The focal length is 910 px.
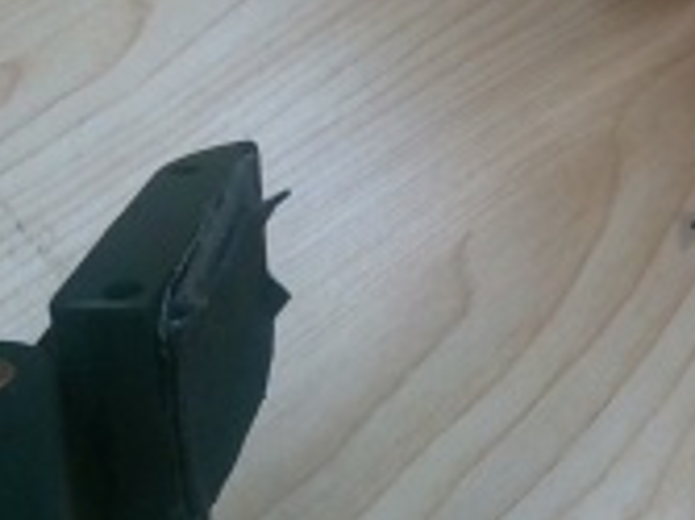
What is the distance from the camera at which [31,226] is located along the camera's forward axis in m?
0.19

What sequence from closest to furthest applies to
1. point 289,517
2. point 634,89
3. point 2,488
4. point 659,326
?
point 2,488
point 289,517
point 659,326
point 634,89

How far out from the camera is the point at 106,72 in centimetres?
21.2

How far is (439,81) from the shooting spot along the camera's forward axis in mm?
219

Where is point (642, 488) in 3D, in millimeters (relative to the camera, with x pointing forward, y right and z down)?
(180, 60, 47)

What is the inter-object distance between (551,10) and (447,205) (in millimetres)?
68

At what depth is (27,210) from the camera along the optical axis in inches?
7.71

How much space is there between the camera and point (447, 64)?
0.729 feet

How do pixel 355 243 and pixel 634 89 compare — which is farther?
pixel 634 89

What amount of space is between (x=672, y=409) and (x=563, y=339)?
27 mm

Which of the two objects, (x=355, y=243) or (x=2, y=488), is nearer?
(x=2, y=488)

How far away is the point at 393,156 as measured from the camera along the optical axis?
209mm

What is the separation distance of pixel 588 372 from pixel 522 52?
0.09 m

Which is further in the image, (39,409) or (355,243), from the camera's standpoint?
(355,243)

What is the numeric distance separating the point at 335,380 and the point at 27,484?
4.81 inches

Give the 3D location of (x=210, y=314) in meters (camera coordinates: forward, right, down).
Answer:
(0.086, -0.012, 0.005)

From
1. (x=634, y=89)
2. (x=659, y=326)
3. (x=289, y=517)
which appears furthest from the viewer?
(x=634, y=89)

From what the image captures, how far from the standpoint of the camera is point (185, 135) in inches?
8.13

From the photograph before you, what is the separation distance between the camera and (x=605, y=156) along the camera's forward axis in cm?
21.4

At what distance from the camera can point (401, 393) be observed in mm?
185

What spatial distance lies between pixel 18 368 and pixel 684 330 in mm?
157

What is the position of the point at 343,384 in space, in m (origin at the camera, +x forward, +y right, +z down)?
(0.185, 0.000, 0.025)
